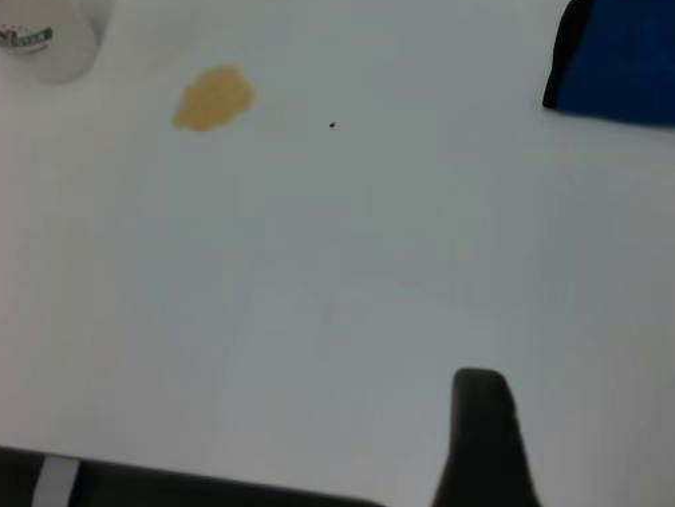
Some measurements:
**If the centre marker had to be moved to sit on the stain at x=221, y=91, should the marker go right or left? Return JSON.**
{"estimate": "left"}

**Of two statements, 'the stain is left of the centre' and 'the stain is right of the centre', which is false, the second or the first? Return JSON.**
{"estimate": "the second"}

